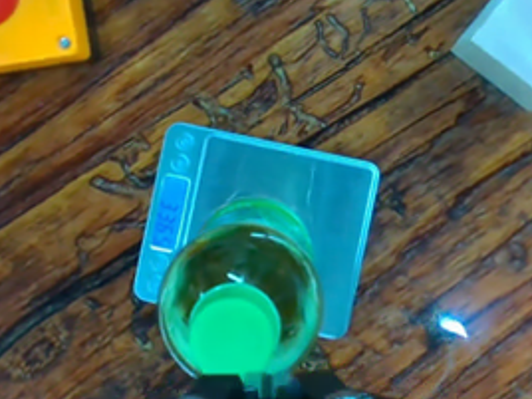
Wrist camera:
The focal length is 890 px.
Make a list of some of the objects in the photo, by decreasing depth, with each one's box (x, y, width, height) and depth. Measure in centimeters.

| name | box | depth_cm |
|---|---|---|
| digital scale | [135, 123, 244, 216] | 51.7 |
| green bottle | [159, 199, 163, 180] | 30.5 |

